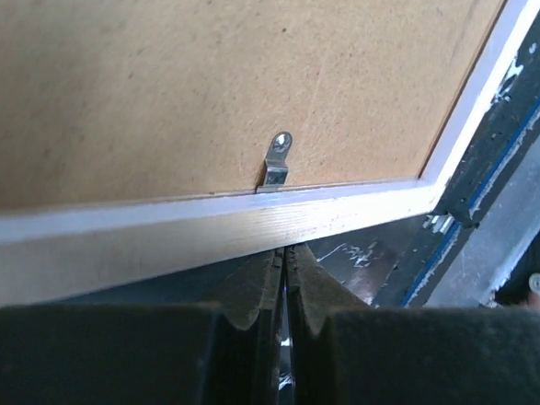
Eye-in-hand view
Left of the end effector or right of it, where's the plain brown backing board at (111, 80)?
Relative to the end effector, the plain brown backing board at (111, 80) falls on the left.
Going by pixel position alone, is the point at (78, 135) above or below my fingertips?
The point at (78, 135) appears above the fingertips in the frame.
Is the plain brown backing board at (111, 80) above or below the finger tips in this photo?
The plain brown backing board at (111, 80) appears above the finger tips in the photo.
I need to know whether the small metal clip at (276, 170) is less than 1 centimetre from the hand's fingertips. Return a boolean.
false
